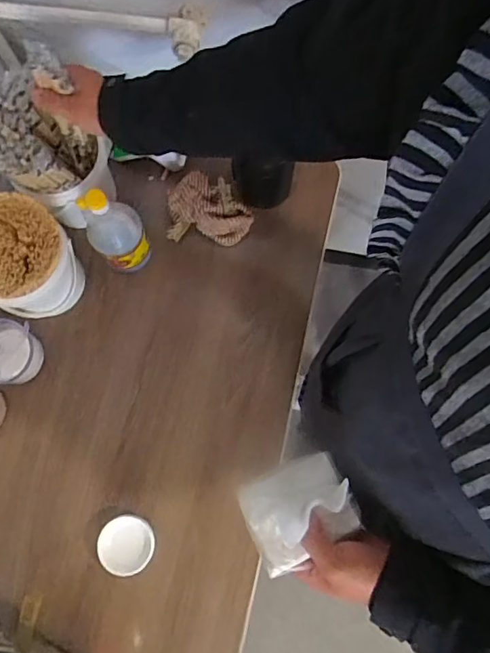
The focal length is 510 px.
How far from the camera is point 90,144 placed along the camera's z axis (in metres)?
0.758

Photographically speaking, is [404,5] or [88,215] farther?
[88,215]

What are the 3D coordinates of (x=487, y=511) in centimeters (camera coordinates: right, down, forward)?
(16.4, 12.5, 34.1)

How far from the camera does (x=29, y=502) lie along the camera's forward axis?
855mm

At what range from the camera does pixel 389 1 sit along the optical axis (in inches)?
13.43

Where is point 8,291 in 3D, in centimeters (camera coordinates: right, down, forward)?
(-34.3, -5.1, 73.2)

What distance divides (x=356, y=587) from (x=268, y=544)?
8.5 centimetres

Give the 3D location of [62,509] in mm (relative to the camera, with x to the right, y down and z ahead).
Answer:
(-309, 309, 853)

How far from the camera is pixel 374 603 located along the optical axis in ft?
1.437

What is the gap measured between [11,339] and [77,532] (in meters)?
0.342

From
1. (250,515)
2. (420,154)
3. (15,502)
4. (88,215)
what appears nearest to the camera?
(420,154)

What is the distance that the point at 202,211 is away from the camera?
2.964ft

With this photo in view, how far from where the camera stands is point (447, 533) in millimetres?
402

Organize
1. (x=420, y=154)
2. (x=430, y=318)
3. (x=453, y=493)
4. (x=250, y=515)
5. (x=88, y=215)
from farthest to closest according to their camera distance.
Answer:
1. (x=88, y=215)
2. (x=250, y=515)
3. (x=453, y=493)
4. (x=430, y=318)
5. (x=420, y=154)

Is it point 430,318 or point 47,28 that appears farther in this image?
point 47,28

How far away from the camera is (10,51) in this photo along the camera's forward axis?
2.791 feet

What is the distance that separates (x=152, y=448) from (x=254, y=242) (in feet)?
1.649

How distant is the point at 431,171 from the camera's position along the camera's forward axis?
28.5cm

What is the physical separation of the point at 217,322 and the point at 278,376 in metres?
0.146

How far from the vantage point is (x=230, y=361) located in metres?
0.902

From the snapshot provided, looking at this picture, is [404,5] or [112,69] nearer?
[404,5]

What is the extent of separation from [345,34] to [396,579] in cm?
44.7

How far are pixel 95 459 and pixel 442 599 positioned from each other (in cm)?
61.7
